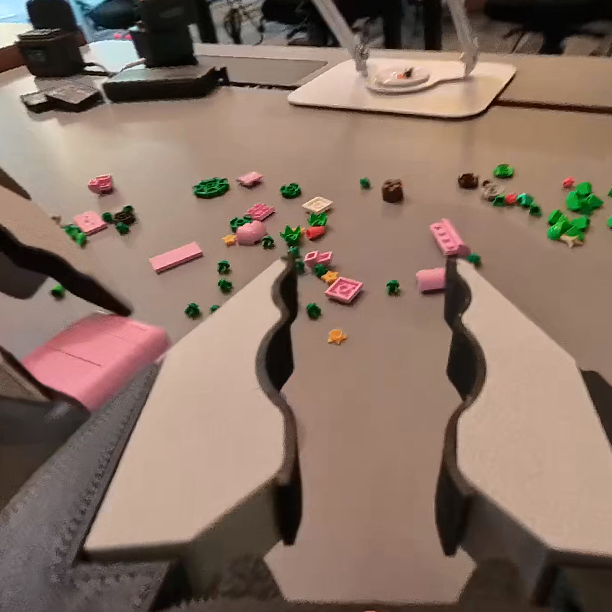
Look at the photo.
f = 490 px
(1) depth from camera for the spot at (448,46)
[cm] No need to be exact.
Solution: ~315 cm
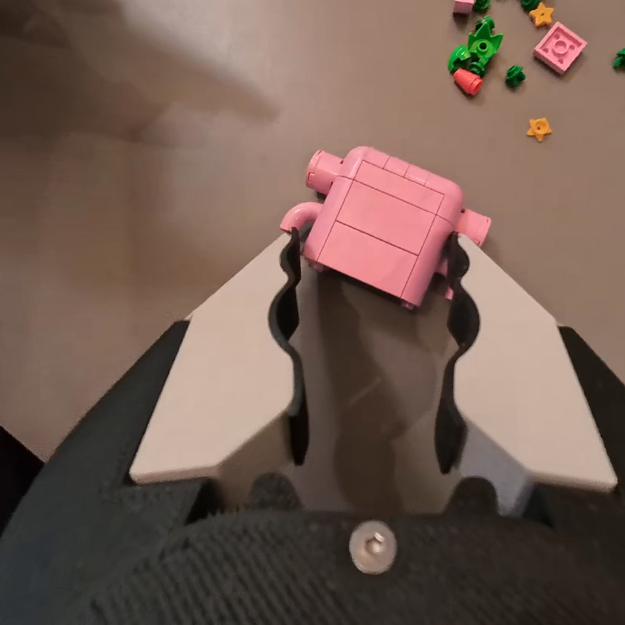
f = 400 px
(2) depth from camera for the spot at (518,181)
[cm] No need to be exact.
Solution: ~15 cm
